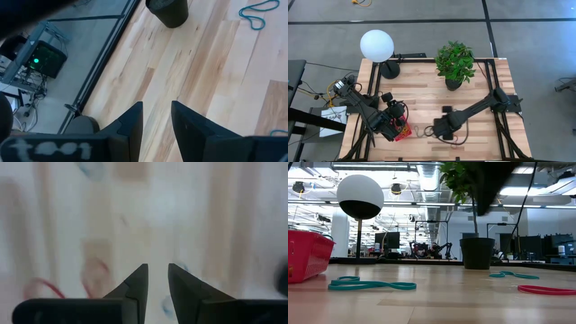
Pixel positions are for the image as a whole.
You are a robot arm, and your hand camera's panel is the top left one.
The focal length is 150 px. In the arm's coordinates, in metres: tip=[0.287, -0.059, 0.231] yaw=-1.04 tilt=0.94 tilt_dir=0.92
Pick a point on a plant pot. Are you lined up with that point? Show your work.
Plant pot: pixel (172, 13)
Where the gripper would land, going straight down: (204, 141)
Gap right in the picture ≈ -0.016 m
Gap up in the picture ≈ 0.325 m
Picture right, in the arm's axes = (cos(yaw), sin(yaw)) = (cos(-1.04), sin(-1.04)) = (0.506, -0.862)
Picture up, in the arm's axes = (-sin(yaw), cos(yaw)) = (0.862, 0.506)
Move = gap right × picture right + gap up × picture up = -0.016 × (0.506, -0.862) + 0.325 × (0.862, 0.506) = (0.272, 0.178) m
Goal = tip + move = (0.287, -0.059) + (0.272, 0.178) = (0.559, 0.119) m
Distance to move = √(0.272² + 0.178²) = 0.325 m
Lined up (within 0.02 m)? 0.325 ≥ 0.02, so no
